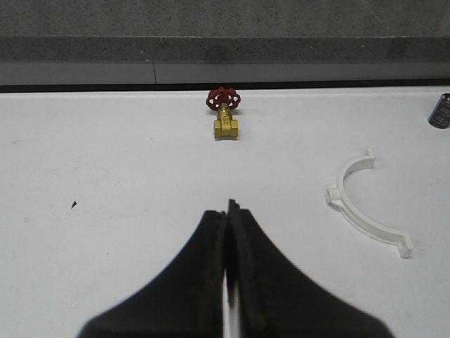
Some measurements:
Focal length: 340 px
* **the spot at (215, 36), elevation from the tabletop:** 0.10 meters.
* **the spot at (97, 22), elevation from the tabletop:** 0.10 meters.
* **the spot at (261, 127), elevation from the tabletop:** 0.00 meters.
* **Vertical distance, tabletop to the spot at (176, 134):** 0.00 meters.
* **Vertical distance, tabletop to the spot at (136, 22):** 0.10 meters.
